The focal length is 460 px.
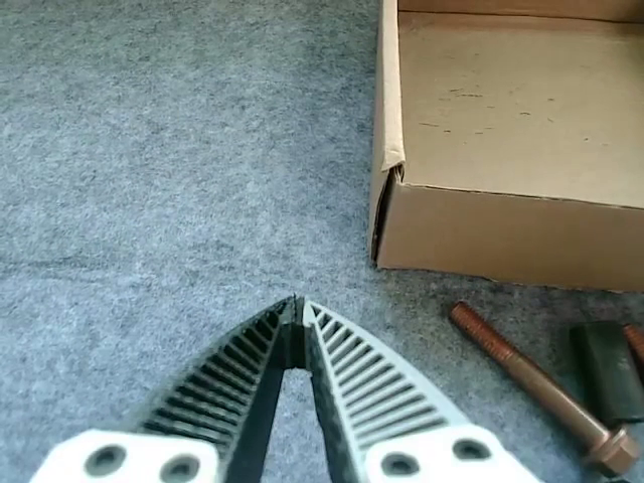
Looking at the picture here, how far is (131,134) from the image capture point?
0.720 ft

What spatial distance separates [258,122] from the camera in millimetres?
223

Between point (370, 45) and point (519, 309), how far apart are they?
0.160 m

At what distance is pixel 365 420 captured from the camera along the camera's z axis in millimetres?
84

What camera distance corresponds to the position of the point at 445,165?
0.206m

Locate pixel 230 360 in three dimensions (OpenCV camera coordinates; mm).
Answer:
(-18, 27, 100)

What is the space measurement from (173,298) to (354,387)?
0.344ft

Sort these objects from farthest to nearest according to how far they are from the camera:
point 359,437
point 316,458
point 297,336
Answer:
1. point 316,458
2. point 297,336
3. point 359,437

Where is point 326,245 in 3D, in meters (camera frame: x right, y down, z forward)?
(0.005, 0.004, 0.189)

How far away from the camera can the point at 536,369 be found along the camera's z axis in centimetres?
15.8

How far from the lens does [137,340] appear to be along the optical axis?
0.552ft

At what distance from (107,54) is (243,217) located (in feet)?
0.435

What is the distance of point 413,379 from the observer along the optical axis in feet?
0.305

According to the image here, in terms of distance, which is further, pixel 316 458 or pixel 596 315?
pixel 596 315

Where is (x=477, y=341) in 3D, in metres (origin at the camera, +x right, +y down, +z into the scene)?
(0.060, 0.038, 0.167)

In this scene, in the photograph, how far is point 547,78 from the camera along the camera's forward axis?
9.06 inches

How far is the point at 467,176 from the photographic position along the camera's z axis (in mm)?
202

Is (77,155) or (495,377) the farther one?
(77,155)

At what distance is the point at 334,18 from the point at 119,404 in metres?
0.227

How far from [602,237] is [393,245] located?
0.070 m

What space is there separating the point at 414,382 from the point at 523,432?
89mm

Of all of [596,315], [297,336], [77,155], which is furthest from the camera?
[77,155]

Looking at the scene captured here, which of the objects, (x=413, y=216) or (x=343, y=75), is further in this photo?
(x=343, y=75)
